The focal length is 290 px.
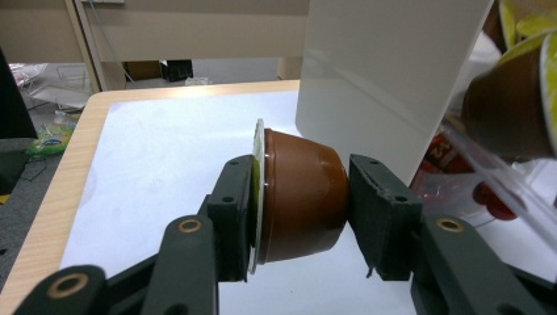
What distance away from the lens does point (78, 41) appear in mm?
1351

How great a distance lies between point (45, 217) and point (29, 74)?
2.265 metres

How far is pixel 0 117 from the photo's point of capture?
0.985 meters

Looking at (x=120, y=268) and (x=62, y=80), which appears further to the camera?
(x=62, y=80)

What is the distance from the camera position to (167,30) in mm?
1429

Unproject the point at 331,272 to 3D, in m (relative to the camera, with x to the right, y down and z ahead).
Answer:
(0.035, 0.076, 0.189)

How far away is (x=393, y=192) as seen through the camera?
76 mm

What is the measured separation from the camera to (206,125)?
1.094 ft

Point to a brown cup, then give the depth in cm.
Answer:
(302, 193), 8.7 cm

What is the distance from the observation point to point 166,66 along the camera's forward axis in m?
2.051

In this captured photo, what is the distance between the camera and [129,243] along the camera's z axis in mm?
197

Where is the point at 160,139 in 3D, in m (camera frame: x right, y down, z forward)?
(-0.125, -0.019, 0.303)

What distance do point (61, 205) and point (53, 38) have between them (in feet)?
4.981

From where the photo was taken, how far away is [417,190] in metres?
0.164

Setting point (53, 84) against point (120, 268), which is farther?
point (53, 84)

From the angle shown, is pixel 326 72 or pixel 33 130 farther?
pixel 33 130

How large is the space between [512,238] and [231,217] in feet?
0.842

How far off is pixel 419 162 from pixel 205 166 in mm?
188
